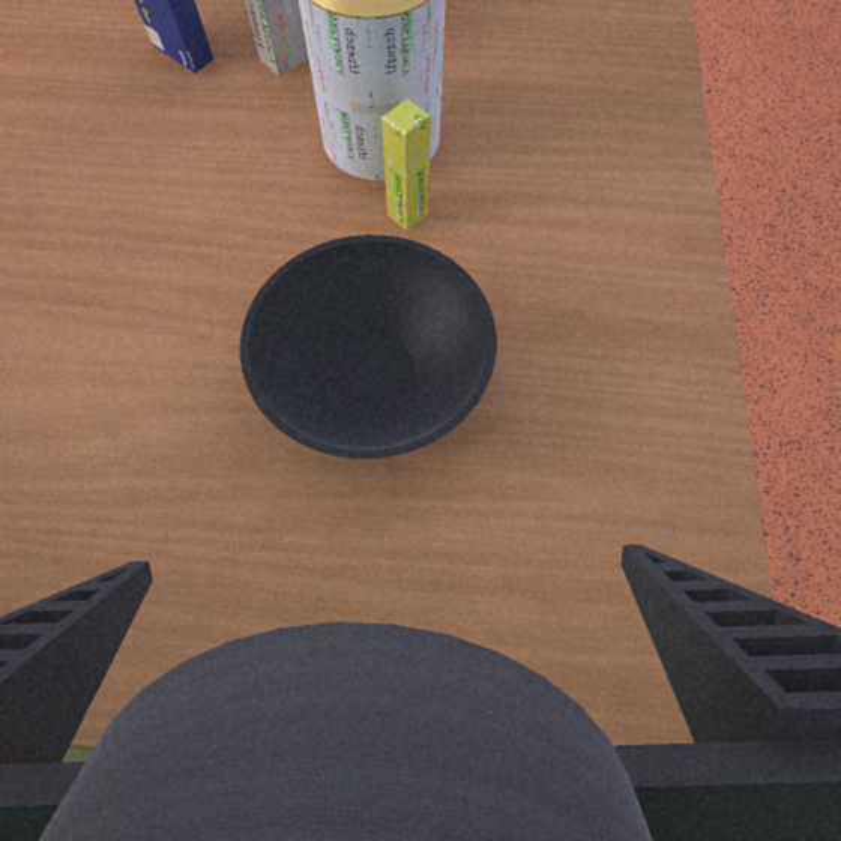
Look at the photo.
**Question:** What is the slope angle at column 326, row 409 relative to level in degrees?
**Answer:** 41

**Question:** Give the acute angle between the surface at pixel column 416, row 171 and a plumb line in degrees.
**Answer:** 0

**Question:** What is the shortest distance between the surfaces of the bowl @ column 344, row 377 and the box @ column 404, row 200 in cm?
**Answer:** 4

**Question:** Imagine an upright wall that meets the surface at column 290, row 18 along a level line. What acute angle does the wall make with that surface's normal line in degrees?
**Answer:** 90

